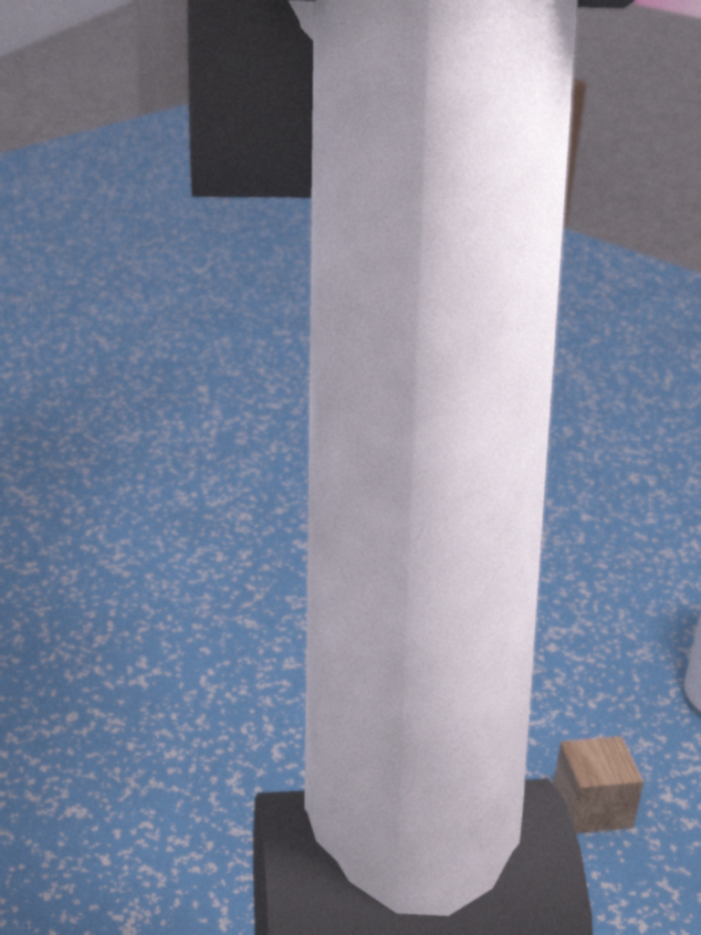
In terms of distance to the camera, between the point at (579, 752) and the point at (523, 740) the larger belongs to the point at (579, 752).
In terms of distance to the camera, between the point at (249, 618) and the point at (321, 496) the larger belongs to the point at (249, 618).
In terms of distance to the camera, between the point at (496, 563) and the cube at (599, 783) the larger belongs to the cube at (599, 783).
